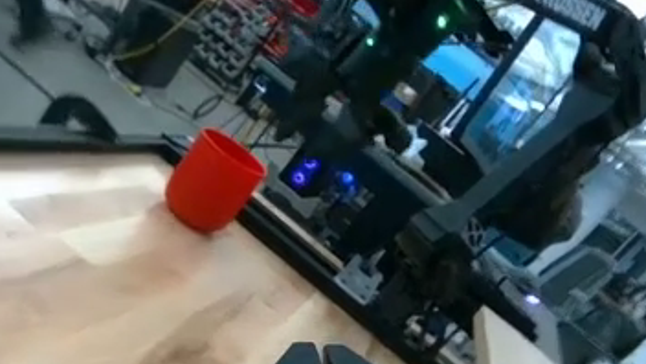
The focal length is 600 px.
To grasp the red mug, what opening width is needed?
Approximately 82 millimetres.

For this image, determine the depth of the red mug.
Close to 622 millimetres.

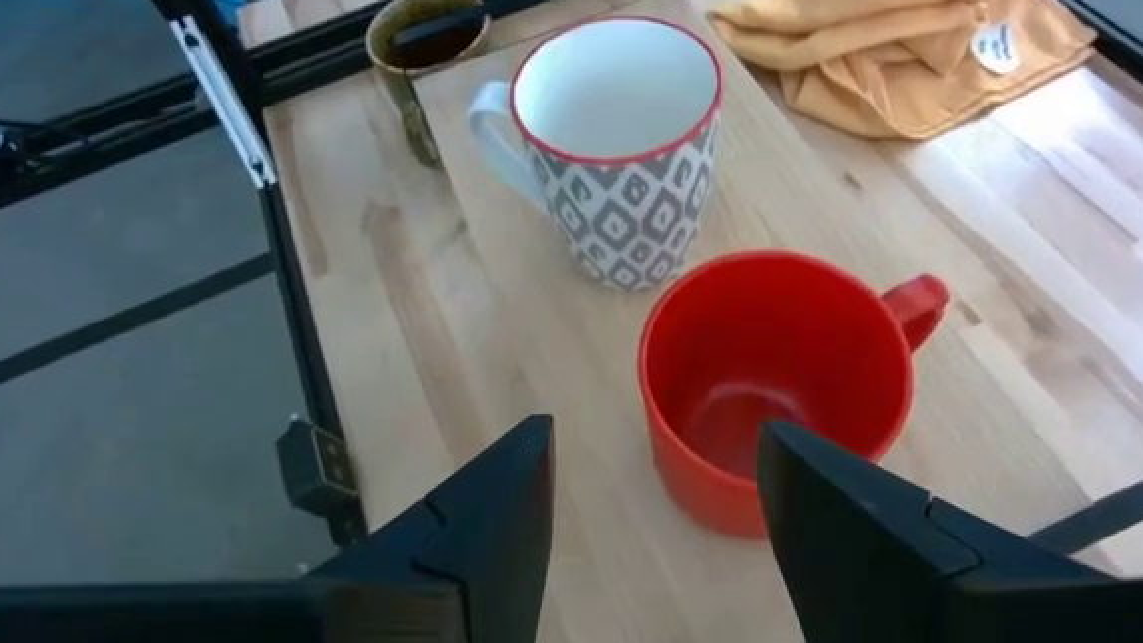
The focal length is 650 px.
To grasp the white mug at 606,98, what opening width is needed?
Approximately 94 millimetres.

For this image, determine the depth of the white mug at 606,98.
Close to 270 millimetres.

